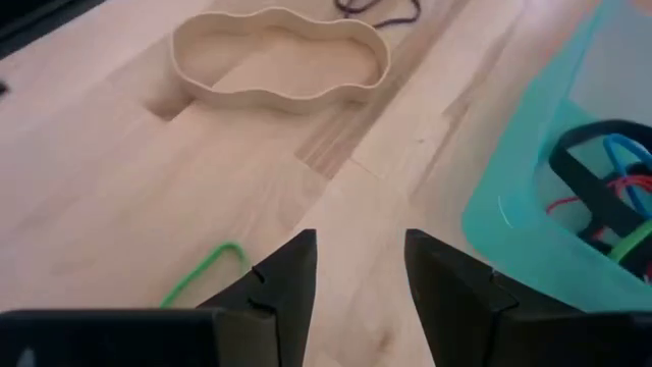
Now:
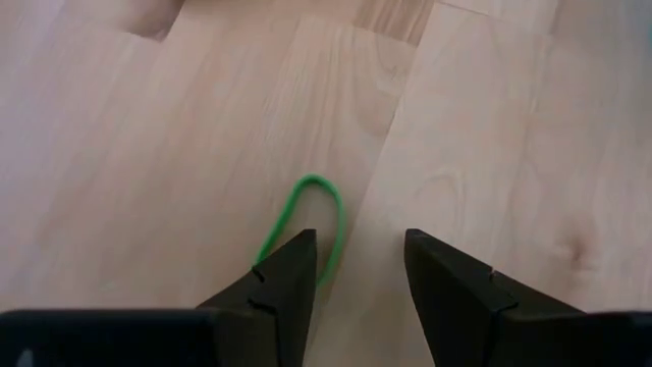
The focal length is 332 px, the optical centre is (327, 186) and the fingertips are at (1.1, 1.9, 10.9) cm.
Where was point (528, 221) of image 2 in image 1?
[362, 313]
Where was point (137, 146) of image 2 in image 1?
[119, 190]
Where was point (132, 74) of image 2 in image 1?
[136, 137]
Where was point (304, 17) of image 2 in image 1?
[265, 140]
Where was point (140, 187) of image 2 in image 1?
[109, 220]
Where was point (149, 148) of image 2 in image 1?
[127, 194]
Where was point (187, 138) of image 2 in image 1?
[158, 195]
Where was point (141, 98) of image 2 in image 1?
[135, 156]
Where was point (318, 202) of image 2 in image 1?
[228, 263]
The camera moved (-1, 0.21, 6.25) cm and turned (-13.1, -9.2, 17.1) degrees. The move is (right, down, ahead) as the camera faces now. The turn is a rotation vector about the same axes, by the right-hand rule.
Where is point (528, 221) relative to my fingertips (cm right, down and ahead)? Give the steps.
Match in image 1: (362, 313)
Lens distortion: small
With the camera's turn undone = (362, 313) rotated by (13.1, 9.2, -17.1) degrees = (438, 213)
Shift in x = 438 - 528 = -90 px
Pixels from centre = 438 - 327 = 111 px
Depth = (focal length * move right - pixels from centre * move ahead) / shift = (332 * (-1) - 111 * 6.25) / (-90) = (-332 - 693.75) / (-90) = -1025.75 / (-90) = 11.4 cm
Right of the camera = (x - centre x) * depth / focal length = (528 - 327) * 11.4 / 332 = 6.9 cm
Down from the camera = (y - centre y) * depth / focal length = (221 - 186) * 11.4 / 332 = 1.2 cm
From the fingertips = (right, down, depth) - fingertips = (6.9, 1.2, 11.4) - (1.1, 1.9, 10.9) = (5.8, -0.7, 0.5) cm
Would the fingertips close on that exact spot? no
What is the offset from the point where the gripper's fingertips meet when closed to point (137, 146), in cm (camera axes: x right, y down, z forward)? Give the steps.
Match in image 1: (119, 190)
Lens distortion: small
With the camera's turn undone = (119, 190) rotated by (13.1, 9.2, -17.1) degrees = (184, 166)
Shift in x = 184 - 137 = 47 px
Pixels from centre = 184 - 327 = -143 px
Depth = (focal length * move right - pixels from centre * move ahead) / shift = (332 * (-1) - (-143) * 6.25) / 47 = (-332 - (-893.75)) / 47 = 561.75 / 47 = 12.0 cm
Right of the camera = (x - centre x) * depth / focal length = (137 - 327) * 12.0 / 332 = -6.9 cm
Down from the camera = (y - centre y) * depth / focal length = (146 - 186) * 12.0 / 332 = -1.4 cm
From the fingertips = (right, down, depth) - fingertips = (-6.9, -1.4, 12.0) - (1.1, 1.9, 10.9) = (-8.0, -3.3, 1.1) cm
Would the fingertips close on that exact spot? no
